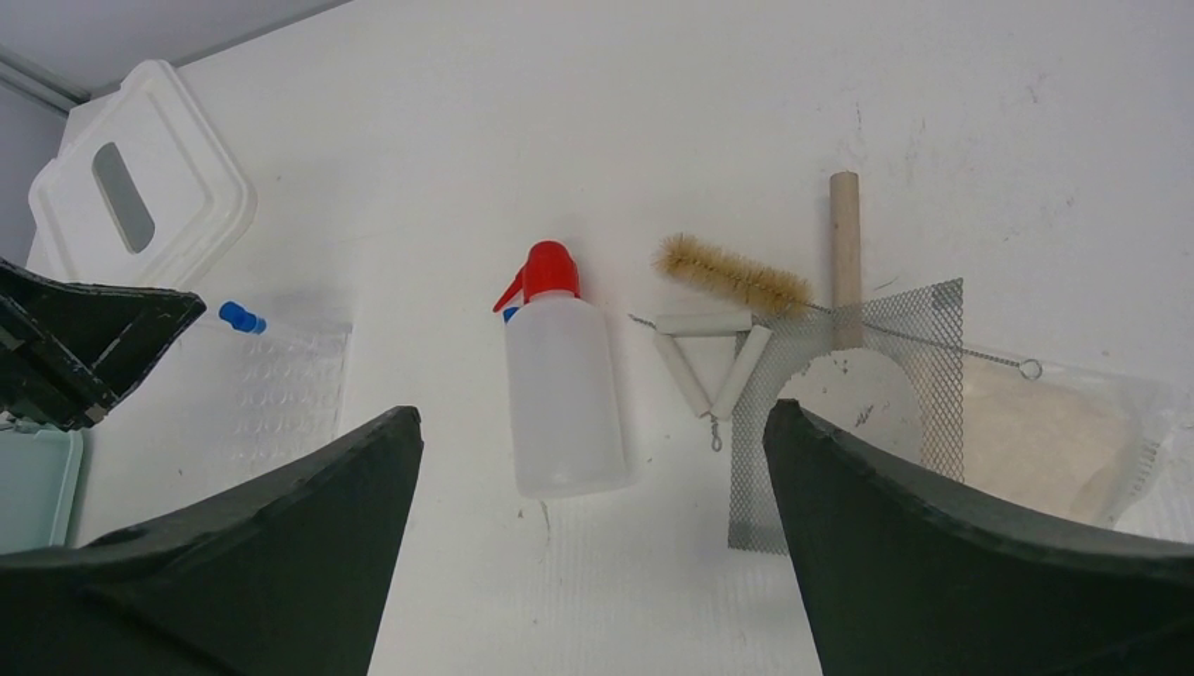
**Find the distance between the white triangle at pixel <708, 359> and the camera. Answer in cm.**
34.9 cm

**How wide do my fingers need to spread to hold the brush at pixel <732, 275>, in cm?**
2.5 cm

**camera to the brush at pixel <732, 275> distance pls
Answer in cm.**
34.2 cm

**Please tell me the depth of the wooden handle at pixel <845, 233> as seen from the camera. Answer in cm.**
31.3 cm

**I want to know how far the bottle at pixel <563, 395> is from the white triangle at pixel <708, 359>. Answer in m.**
0.088 m

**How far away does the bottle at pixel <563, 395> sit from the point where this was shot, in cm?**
32.3 cm

